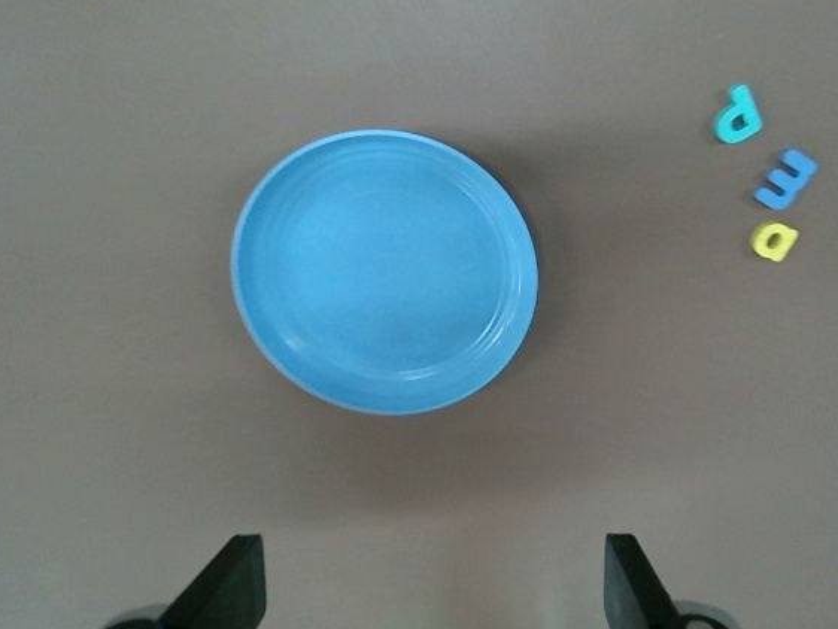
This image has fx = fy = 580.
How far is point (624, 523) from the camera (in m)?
0.50
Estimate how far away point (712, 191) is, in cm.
38.2
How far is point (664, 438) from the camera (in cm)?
46.5
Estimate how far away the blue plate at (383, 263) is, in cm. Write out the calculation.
Real size ≈ 19.6 cm
Edges: (231, 272), (536, 272)
Apparent size = 536 - 231 = 305 px
Distance from the camera = focal length * real size / apparent size = 580 * 19.6 / 305 = 37.3 cm
